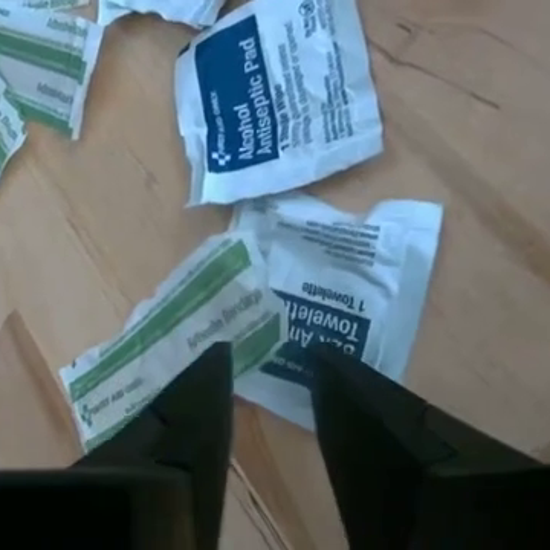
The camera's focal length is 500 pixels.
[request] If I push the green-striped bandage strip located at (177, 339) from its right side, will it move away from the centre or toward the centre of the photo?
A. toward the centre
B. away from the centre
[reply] B.
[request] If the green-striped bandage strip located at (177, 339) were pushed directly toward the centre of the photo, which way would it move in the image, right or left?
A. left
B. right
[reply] B.
